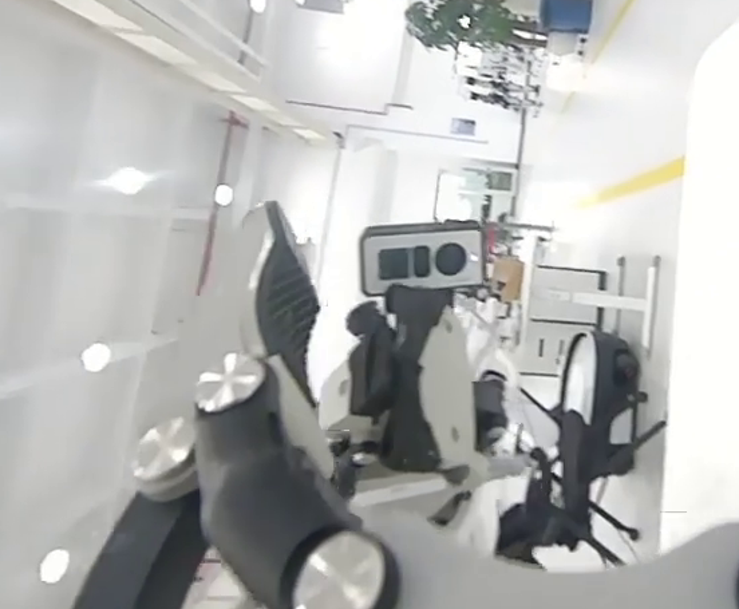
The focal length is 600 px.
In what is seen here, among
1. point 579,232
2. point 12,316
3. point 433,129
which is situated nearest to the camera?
point 579,232

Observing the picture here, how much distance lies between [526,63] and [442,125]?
146.6 centimetres

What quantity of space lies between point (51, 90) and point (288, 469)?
6851 millimetres

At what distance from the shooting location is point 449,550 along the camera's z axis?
0.228 ft

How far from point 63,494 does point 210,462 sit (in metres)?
7.261

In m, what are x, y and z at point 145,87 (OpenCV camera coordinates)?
(-2.225, -2.320, 6.932)

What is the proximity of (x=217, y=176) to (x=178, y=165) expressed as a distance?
2.085ft

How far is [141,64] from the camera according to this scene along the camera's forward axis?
6.809 metres

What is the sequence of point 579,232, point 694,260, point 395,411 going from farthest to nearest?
point 579,232
point 694,260
point 395,411

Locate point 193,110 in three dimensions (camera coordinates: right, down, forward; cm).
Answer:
(-194.9, -231.1, 761.3)

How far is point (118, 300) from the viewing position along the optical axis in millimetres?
7045

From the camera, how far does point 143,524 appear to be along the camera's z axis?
9.3 centimetres

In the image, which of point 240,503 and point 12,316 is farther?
point 12,316

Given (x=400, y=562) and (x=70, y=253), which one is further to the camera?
(x=70, y=253)

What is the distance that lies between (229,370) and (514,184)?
22.952 feet

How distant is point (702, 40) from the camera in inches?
85.68

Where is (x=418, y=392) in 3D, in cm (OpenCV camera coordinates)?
(2.7, 4.2, 32.0)

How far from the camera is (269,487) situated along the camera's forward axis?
8.4 centimetres

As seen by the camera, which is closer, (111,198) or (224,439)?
(224,439)

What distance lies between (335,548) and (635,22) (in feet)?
13.735

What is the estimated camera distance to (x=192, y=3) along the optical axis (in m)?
6.454

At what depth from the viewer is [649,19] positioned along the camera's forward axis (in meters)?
3.053

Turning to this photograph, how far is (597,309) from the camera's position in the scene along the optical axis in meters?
3.663
